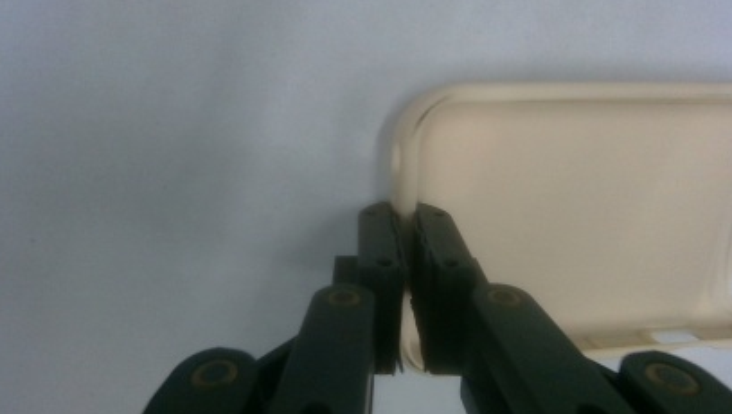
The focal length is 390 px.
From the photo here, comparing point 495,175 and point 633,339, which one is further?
point 633,339

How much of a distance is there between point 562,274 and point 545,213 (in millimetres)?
24

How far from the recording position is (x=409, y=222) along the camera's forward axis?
0.094 m

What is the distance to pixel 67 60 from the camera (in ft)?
0.285

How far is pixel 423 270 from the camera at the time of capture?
8.4 centimetres

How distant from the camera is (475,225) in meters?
0.100

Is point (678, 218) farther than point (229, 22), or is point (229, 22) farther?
point (678, 218)

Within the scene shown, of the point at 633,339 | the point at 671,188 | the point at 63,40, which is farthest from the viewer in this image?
the point at 633,339

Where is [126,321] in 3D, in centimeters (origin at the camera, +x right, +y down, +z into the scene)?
(-6.6, 3.2, 10.7)

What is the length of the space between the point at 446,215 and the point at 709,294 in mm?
107

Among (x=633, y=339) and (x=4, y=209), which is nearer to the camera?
(x=4, y=209)

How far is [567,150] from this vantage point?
0.320 ft

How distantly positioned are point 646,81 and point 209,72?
0.118 meters

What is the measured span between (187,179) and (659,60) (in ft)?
0.435

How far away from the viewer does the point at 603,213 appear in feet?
0.351

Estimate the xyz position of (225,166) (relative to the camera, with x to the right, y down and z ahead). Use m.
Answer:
(-0.036, -0.010, 0.099)

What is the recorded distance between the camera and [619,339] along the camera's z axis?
129 mm

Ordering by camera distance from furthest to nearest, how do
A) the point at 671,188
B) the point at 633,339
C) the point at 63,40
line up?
1. the point at 633,339
2. the point at 671,188
3. the point at 63,40

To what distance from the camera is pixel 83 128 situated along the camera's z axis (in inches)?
3.60

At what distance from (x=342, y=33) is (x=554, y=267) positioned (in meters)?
0.087

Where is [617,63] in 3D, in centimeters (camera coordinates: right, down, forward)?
(7.0, -4.0, 10.8)

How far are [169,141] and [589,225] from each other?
0.113 meters

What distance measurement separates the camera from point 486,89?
0.290 ft
